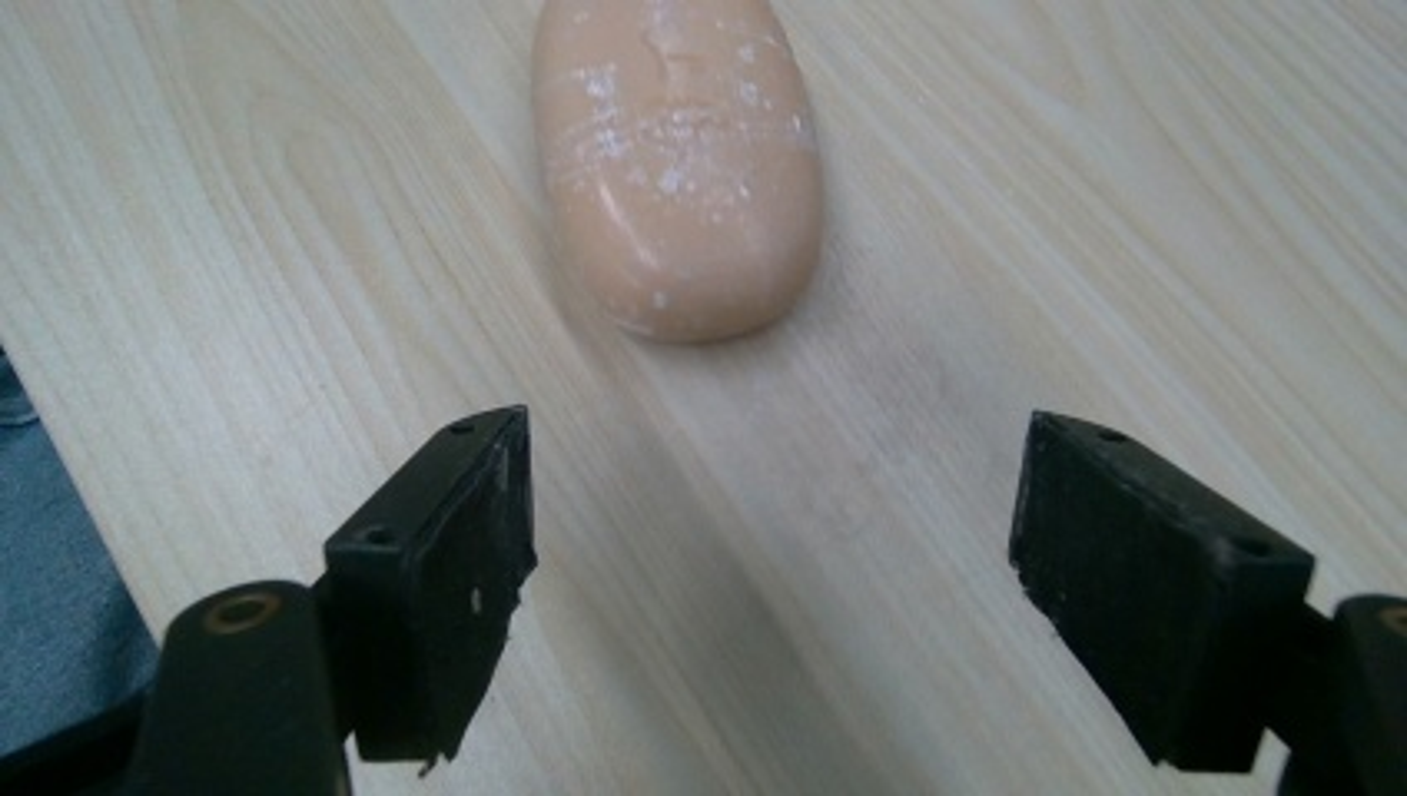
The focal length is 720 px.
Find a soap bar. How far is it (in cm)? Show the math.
Position in the image: (671, 107)
Endpoints: (542, 170), (817, 170)
Size in the image = 817 − 542 = 275 px
Physical size ≈ 5.6 cm
Distance from the camera = focal length × physical size / size in the image = 720 × 5.6 / 275 = 14.7 cm
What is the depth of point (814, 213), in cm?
14.6
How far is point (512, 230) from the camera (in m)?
0.16
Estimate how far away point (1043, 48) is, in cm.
18.2
